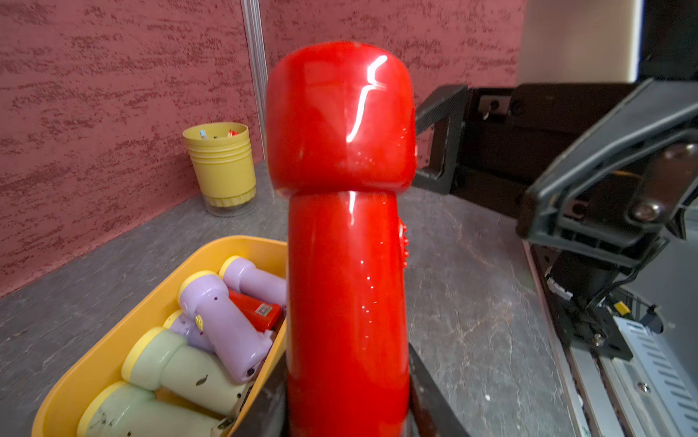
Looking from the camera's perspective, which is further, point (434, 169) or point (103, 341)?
point (103, 341)

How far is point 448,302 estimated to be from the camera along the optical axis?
1.189 ft

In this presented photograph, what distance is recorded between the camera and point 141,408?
21.3 centimetres

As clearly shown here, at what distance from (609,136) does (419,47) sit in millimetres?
611

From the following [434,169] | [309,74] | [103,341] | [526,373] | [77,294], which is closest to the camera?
[309,74]

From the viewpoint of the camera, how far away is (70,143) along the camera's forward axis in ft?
1.292

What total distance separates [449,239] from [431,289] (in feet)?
0.450

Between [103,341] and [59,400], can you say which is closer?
[59,400]

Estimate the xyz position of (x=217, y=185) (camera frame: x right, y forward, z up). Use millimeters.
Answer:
(-255, 480, 61)

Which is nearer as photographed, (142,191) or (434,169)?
(434,169)

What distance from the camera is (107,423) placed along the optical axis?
20.0 cm

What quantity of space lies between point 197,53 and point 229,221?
37.2 cm

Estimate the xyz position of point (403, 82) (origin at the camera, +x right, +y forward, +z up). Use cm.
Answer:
(1.5, 6.7, 3.4)

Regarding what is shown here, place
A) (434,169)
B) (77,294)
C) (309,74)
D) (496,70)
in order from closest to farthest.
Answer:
(309,74)
(434,169)
(77,294)
(496,70)

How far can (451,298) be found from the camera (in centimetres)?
36.9

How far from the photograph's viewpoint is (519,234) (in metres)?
0.074

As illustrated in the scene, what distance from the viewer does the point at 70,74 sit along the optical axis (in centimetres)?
37.7

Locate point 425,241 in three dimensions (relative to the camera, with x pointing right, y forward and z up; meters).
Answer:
(0.147, 0.476, -0.041)

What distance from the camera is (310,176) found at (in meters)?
0.060

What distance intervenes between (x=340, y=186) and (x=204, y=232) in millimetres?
502

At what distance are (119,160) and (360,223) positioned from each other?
0.599 metres

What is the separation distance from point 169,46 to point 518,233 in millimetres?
684

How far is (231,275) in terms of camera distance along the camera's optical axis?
1.109 feet
